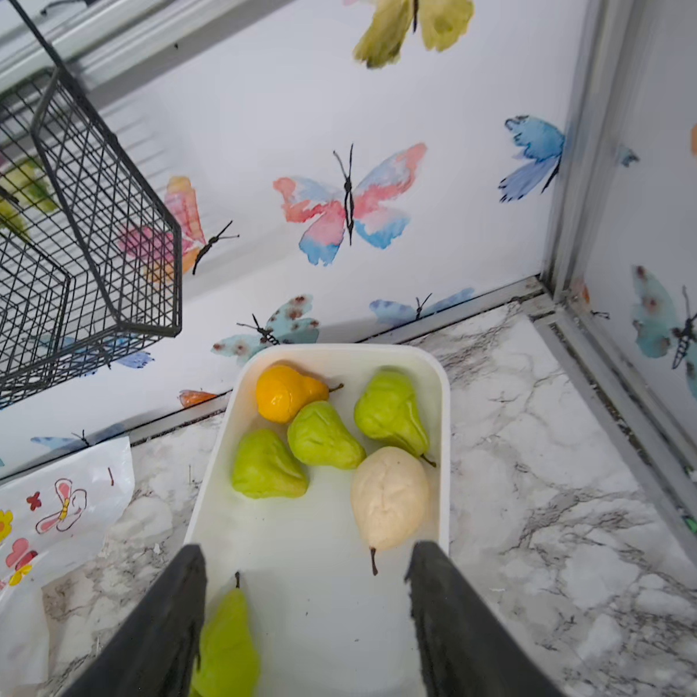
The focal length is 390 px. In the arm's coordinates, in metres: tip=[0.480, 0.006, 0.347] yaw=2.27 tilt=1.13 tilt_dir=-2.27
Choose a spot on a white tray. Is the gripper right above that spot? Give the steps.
White tray: at (331, 615)
Where the gripper would land: (421, 632)
Error right in the image ≈ -0.082 m
Error up in the image ≈ 0.013 m
Image right, in the arm's axes = (cos(yaw), sin(yaw)) = (cos(2.27), sin(2.27)) = (-0.644, 0.765)
Image up, in the arm's axes = (-sin(yaw), cos(yaw)) = (-0.765, -0.644)
Move = error right × image right + error up × image up = -0.082 × (-0.644, 0.765) + 0.013 × (-0.765, -0.644) = (0.043, -0.071) m
Goal = tip + move = (0.480, 0.006) + (0.043, -0.071) = (0.523, -0.065) m
Length of the move = √(0.043² + (-0.071)²) = 0.083 m
Lined up (within 0.02 m)? 0.083 ≥ 0.02, so no
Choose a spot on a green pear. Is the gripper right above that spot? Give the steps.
Green pear: at (269, 473)
Where the gripper would land: (421, 632)
Error right in the image ≈ -0.131 m
Error up in the image ≈ 0.131 m
Image right, in the arm's axes = (cos(yaw), sin(yaw)) = (cos(2.27), sin(2.27)) = (-0.644, 0.765)
Image up, in the arm's axes = (-sin(yaw), cos(yaw)) = (-0.765, -0.644)
Move = error right × image right + error up × image up = -0.131 × (-0.644, 0.765) + 0.131 × (-0.765, -0.644) = (-0.016, -0.185) m
Goal = tip + move = (0.480, 0.006) + (-0.016, -0.185) = (0.464, -0.179) m
Length of the move = √((-0.016)² + (-0.185)²) = 0.186 m
Lined up (within 0.02 m)? 0.186 ≥ 0.02, so no
